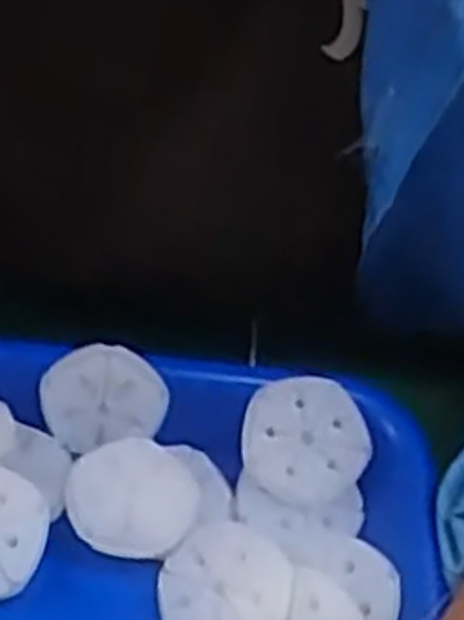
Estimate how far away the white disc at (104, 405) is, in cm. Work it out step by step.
Edges: (39, 398), (169, 398)
True size ≈ 4.0 cm
Size in the image = 169 - 39 = 130 px
Focal length ≈ 1130 px
Depth = focal length * true size / size in the image = 1130 * 4.0 / 130 = 34.8 cm
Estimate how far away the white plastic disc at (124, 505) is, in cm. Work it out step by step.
Edges: (64, 497), (199, 497)
True size ≈ 4.0 cm
Size in the image = 199 - 64 = 135 px
Depth = focal length * true size / size in the image = 1130 * 4.0 / 135 = 33.5 cm
